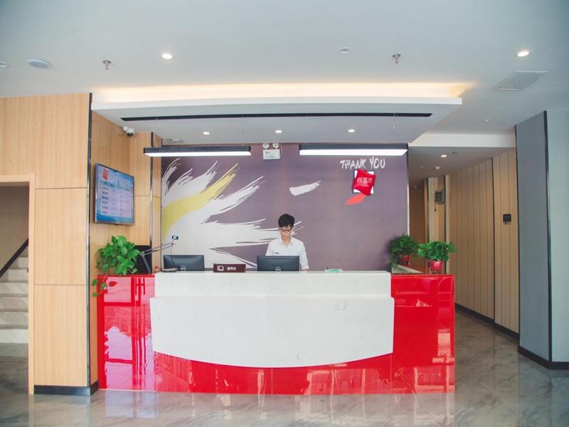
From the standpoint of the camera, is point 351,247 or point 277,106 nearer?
point 277,106

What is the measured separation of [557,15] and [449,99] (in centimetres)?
128

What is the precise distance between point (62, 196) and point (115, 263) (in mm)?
943

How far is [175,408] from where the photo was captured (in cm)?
355

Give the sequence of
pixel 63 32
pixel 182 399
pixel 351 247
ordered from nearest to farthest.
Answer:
pixel 63 32 → pixel 182 399 → pixel 351 247

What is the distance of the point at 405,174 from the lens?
5969 millimetres

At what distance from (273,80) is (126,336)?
10.5 feet

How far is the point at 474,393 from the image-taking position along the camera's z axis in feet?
12.7

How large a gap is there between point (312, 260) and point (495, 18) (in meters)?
4.03

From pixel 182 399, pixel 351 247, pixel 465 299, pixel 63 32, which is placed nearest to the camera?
pixel 63 32

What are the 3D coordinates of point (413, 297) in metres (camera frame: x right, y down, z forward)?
(1.33, 0.87, 3.75)

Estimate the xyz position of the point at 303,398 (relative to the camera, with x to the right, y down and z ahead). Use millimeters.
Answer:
(193, 1896, 3719)

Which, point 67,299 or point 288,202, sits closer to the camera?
point 67,299

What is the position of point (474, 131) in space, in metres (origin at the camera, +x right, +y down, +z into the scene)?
(2.99, -1.30, 5.74)

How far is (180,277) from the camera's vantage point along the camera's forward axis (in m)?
3.77

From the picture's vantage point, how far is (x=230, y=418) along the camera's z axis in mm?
3369

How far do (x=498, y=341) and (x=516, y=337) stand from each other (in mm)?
454

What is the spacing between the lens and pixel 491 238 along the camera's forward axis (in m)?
6.95

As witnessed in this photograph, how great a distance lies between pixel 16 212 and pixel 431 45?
705 centimetres

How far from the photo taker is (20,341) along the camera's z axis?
18.9 feet

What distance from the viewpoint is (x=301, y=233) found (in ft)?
19.4

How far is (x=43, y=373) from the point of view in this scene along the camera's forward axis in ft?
13.1

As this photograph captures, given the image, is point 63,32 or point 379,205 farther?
point 379,205
